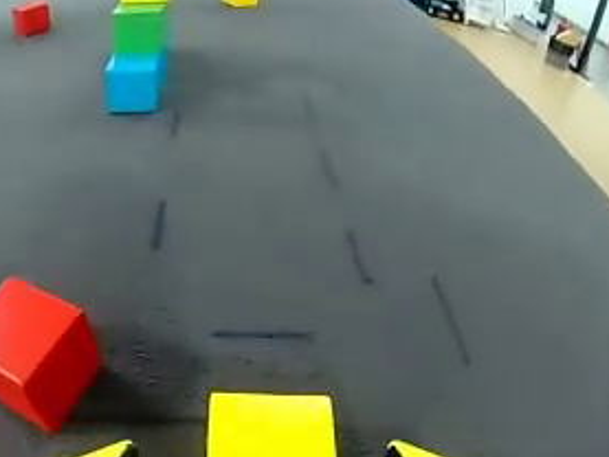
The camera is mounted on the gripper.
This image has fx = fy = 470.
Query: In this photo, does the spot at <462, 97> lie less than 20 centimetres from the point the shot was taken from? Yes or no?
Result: no
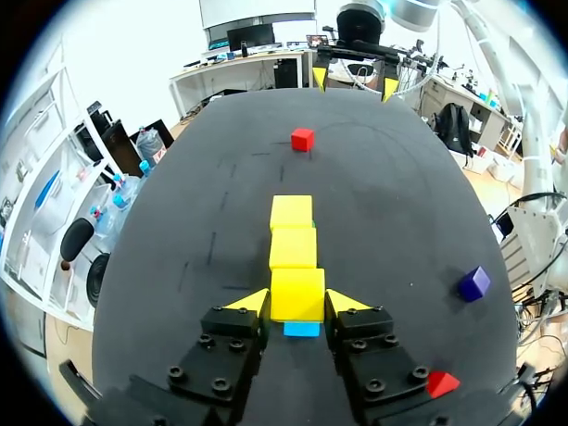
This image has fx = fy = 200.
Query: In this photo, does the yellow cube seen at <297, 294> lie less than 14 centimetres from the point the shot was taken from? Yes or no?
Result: yes
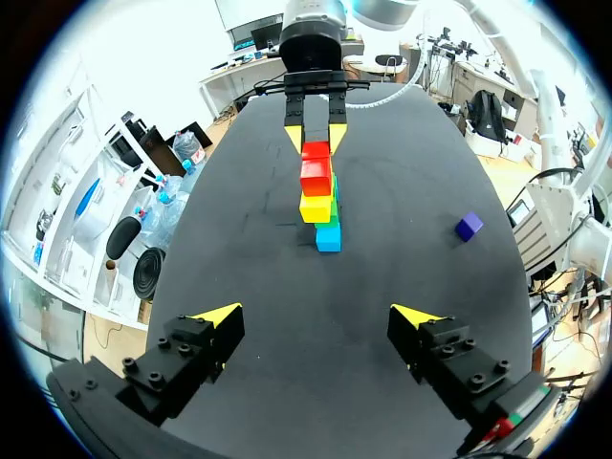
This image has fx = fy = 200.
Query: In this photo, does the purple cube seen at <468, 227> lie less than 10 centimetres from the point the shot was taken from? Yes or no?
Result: no
